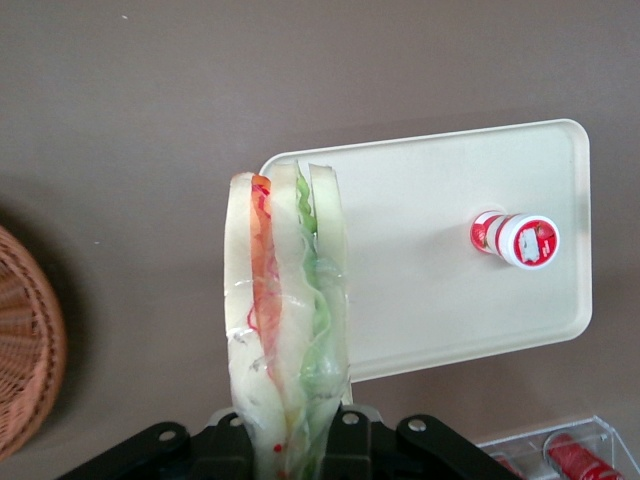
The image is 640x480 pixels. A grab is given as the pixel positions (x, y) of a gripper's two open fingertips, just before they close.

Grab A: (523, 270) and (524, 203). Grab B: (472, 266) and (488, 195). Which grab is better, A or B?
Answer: A

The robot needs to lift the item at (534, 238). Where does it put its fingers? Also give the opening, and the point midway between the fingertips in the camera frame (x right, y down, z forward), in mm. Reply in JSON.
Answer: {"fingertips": [[506, 272], [525, 203]], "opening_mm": 73, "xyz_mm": [198, -8, 398]}

